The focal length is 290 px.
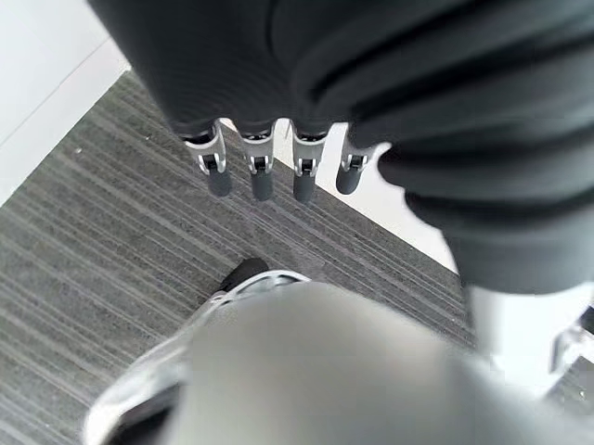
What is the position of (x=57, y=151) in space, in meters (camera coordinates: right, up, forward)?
(-0.491, 0.176, 0.579)

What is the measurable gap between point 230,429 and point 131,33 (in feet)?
0.363

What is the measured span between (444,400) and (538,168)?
70 millimetres

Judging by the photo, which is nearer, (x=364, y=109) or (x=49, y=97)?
(x=364, y=109)

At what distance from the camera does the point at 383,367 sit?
7.5 cm

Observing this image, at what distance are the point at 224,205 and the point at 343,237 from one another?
275 millimetres

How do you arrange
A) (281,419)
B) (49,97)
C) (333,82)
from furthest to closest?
(49,97)
(281,419)
(333,82)

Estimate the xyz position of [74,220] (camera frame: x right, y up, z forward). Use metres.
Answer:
(-0.450, 0.038, 0.573)

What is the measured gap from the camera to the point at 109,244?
0.580m

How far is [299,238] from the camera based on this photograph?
64.4 cm

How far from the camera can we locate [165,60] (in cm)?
6.6

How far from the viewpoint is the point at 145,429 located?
0.159 metres

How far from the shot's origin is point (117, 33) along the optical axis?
6.3cm

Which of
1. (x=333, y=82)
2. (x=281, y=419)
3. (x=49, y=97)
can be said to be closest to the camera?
(x=333, y=82)

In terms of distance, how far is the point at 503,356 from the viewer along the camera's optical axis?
0.429 feet

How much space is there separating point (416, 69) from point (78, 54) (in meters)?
0.744

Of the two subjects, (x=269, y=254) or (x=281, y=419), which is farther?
(x=269, y=254)

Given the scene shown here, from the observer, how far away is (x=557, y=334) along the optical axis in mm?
119

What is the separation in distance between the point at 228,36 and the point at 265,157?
0.098m

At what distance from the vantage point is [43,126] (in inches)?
22.62

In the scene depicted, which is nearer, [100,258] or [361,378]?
[361,378]

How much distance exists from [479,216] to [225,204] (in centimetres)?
58.7

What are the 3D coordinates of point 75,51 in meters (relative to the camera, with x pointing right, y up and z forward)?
(-0.430, 0.357, 0.544)
